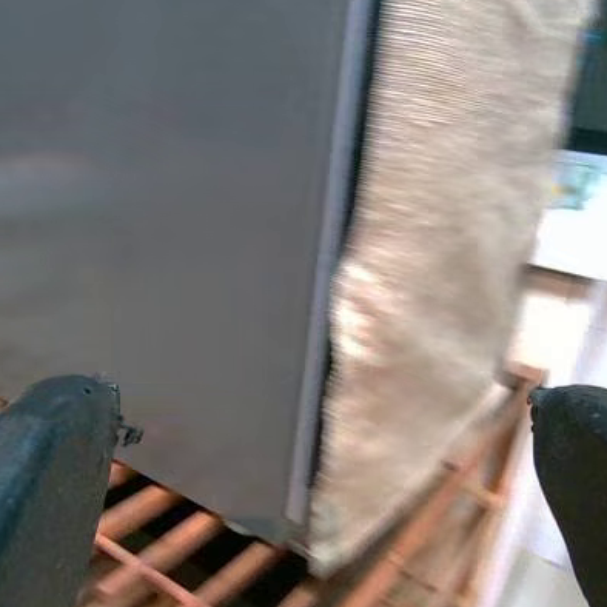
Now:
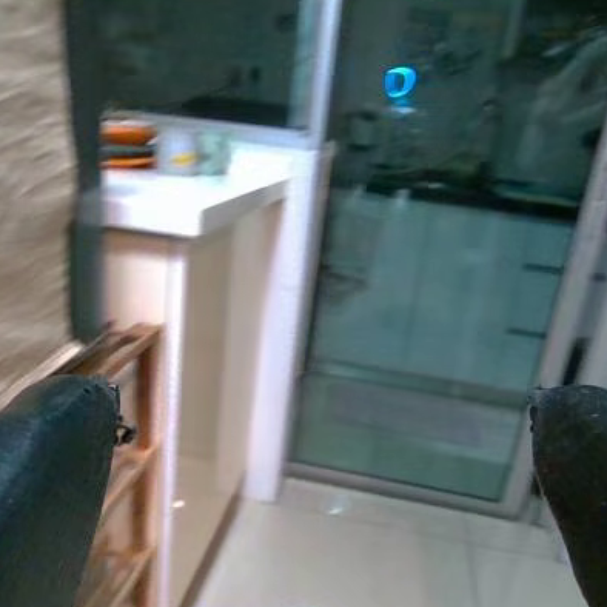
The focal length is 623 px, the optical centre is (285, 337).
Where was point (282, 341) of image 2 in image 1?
out of view
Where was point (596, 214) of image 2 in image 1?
out of view
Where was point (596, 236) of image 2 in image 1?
out of view
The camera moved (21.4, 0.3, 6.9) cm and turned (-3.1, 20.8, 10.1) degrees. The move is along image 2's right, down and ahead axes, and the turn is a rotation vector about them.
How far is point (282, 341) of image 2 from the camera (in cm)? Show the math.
Same point in image 1: out of view, so can't triangulate
Depth by eye ~ 127.7 cm
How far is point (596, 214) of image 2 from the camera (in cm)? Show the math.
Same point in image 1: out of view, so can't triangulate
Depth by eye ~ 116.0 cm
